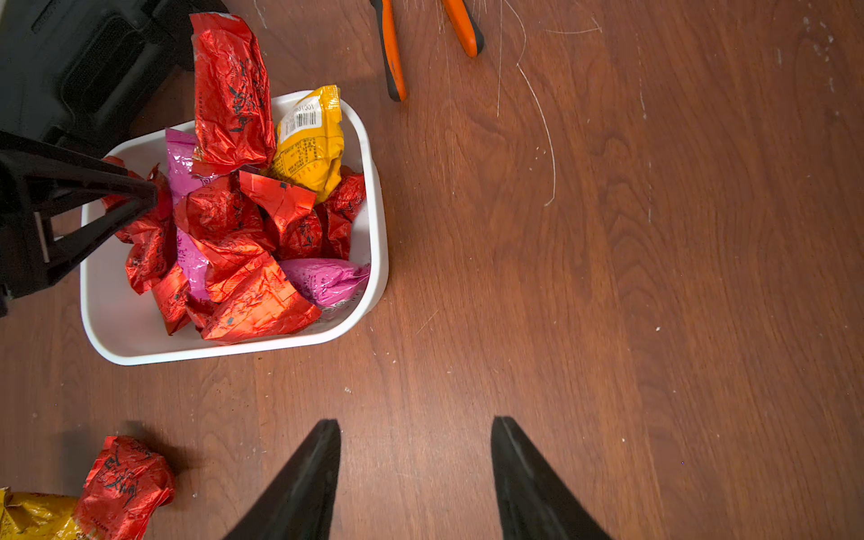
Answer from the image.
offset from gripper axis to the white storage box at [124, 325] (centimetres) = left 24.1, down 6.3
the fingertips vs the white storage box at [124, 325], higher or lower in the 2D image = lower
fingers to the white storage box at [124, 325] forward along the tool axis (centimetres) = 13.6
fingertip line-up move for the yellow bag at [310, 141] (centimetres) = left 6.9, up 6.8
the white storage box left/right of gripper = left
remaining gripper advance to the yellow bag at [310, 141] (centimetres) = 13.9
